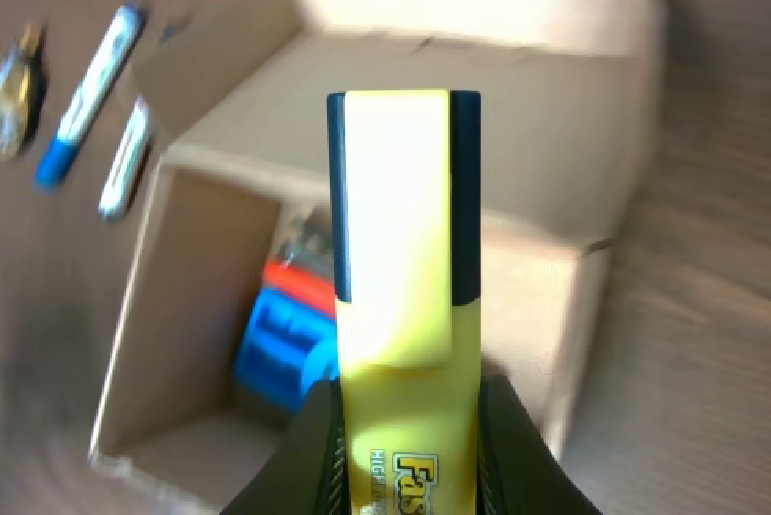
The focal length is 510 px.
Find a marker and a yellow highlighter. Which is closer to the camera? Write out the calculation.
Marker: at (131, 18), depth ≈ 35.5 cm
Yellow highlighter: at (403, 131), depth ≈ 7.0 cm
Comparison: 7.0 < 35.5
Closer: yellow highlighter
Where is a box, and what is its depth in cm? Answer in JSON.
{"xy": [537, 35], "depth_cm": 26.8}
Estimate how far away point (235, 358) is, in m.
0.302
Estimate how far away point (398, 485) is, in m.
0.077
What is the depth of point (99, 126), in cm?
36.4
